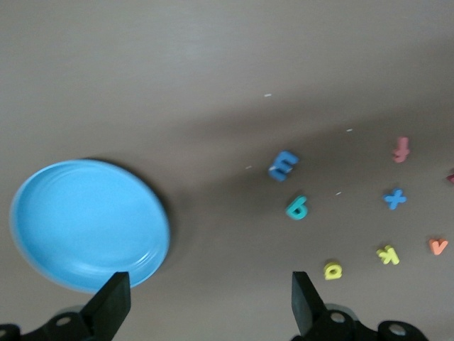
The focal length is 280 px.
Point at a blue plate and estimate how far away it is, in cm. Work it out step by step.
Position in the image: (87, 220)
Edge pixels: (11, 225), (168, 225)
Size in the image = 168 − 11 = 157 px
Real size ≈ 19.9 cm
Depth = focal length × real size / size in the image = 280 × 19.9 / 157 = 35.5 cm
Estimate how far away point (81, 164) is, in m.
0.333
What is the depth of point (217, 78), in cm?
32.2
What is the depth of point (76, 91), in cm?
32.3
